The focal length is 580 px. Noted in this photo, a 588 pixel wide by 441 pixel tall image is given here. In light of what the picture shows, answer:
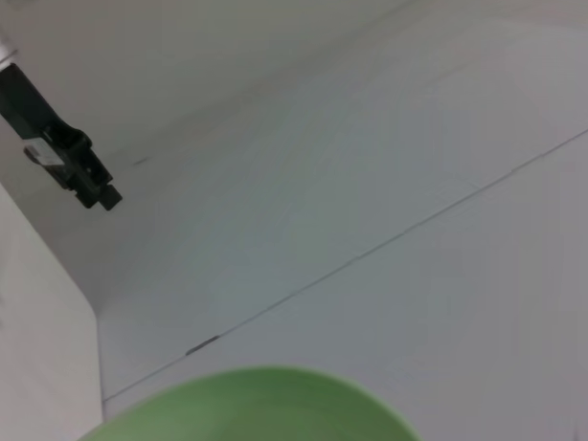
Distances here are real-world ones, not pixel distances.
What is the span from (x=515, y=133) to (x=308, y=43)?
0.567 meters

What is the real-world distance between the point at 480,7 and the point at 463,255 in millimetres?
686

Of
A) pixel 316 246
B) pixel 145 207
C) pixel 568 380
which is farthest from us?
pixel 145 207

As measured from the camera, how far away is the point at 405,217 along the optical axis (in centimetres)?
68.5

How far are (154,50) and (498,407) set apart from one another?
0.877 meters

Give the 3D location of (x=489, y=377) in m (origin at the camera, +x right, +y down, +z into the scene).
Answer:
(0.167, 0.134, 0.496)

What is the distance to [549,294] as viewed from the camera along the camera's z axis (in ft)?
1.755

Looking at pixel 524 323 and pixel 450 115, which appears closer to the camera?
pixel 524 323

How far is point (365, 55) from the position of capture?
43.01 inches

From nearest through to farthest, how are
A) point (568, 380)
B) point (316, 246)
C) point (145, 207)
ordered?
1. point (568, 380)
2. point (316, 246)
3. point (145, 207)

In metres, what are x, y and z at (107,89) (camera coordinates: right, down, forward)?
(-0.342, -0.241, 1.079)

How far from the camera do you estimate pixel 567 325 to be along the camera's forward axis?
50.5 centimetres

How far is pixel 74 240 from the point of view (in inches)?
35.46

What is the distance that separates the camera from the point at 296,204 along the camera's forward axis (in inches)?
30.93

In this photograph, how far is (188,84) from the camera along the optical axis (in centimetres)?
113.6

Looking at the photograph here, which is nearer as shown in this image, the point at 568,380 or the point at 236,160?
the point at 568,380

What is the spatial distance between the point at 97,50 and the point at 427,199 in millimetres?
675

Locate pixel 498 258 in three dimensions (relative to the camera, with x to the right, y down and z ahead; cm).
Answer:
(20.6, 3.9, 58.5)

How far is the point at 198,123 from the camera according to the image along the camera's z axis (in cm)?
109.9

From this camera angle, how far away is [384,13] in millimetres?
1213

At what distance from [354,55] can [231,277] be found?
593mm

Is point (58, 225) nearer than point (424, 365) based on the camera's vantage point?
No

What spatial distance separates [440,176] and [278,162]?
0.268m
